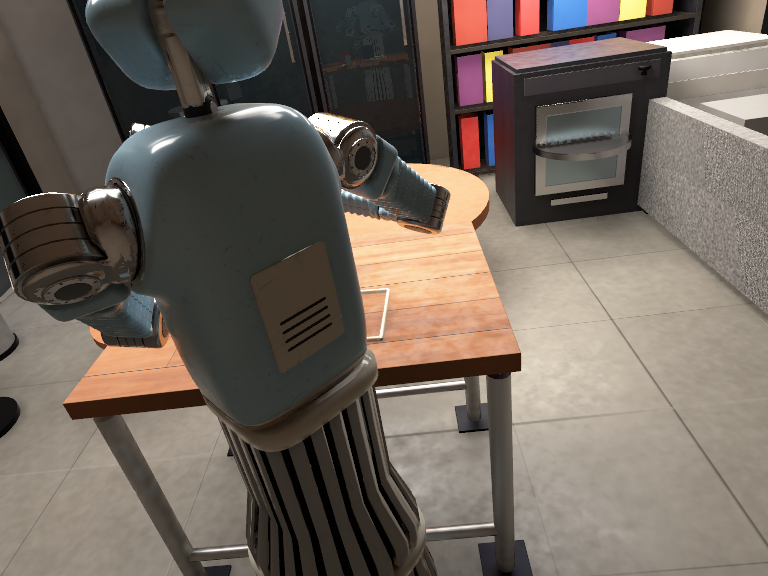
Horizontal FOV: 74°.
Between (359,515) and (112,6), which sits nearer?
(112,6)

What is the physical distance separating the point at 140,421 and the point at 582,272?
236.7 centimetres

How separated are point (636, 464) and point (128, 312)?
1.703 meters

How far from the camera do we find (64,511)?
1.922 metres

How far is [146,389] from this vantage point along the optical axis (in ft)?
3.707

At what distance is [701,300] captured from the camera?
2488mm

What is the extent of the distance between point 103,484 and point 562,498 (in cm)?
171.5

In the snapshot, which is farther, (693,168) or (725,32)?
(725,32)

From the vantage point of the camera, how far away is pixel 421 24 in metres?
4.453

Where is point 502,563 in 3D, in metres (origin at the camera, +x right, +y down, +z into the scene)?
(0.339, 0.787, 1.468)

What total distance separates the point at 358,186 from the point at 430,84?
4.317 meters

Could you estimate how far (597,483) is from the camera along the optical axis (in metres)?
1.708

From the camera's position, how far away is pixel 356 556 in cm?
80.7

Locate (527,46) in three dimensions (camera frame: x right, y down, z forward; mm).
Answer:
(1108, -1864, 3967)

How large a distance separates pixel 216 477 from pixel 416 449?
77.0cm

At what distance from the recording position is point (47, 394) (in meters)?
2.578

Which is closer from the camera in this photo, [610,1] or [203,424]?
[203,424]

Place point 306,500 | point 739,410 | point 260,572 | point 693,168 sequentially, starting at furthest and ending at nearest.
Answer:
1. point 693,168
2. point 739,410
3. point 260,572
4. point 306,500

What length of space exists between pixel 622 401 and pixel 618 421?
0.113 m

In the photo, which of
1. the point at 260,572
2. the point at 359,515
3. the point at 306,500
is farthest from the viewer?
the point at 260,572

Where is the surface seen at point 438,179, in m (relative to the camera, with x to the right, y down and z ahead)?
(0.315, -0.626, 2.966)

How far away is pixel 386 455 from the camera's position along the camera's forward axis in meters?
0.851

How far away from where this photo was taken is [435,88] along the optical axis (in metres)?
4.717
